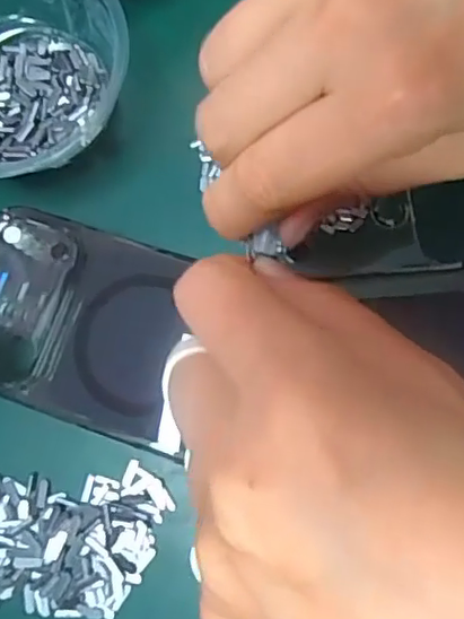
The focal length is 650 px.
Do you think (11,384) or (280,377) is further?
(11,384)

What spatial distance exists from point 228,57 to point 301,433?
100 mm

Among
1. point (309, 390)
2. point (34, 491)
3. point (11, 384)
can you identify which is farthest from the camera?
point (34, 491)

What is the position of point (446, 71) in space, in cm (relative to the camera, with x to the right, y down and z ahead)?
(4.6, -5.1, 13.2)

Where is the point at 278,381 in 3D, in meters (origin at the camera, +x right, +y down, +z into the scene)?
(0.009, 0.013, 0.123)

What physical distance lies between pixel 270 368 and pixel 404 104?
0.06 metres

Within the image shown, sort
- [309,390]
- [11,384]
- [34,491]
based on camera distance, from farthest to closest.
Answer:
[34,491] → [11,384] → [309,390]

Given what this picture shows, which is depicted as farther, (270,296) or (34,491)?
(34,491)

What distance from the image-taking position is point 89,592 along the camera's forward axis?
29.4 centimetres

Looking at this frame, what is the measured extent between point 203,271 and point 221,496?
0.163 ft

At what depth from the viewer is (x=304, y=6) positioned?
14.6 centimetres

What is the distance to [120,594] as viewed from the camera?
0.29 m

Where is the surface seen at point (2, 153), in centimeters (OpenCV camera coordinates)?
(-10.7, -7.4, 31.1)

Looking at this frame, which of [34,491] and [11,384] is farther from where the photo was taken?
[34,491]

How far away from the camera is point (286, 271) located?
17.4cm

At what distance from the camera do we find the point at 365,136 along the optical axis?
14.2 centimetres

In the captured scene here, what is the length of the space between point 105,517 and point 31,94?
201mm

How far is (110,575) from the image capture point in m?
0.29

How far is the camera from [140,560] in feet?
0.97

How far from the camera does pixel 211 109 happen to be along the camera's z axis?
0.543 ft

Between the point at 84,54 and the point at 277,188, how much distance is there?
0.21 meters

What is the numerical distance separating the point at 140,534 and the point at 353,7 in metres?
0.24

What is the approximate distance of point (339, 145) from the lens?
14.6 cm
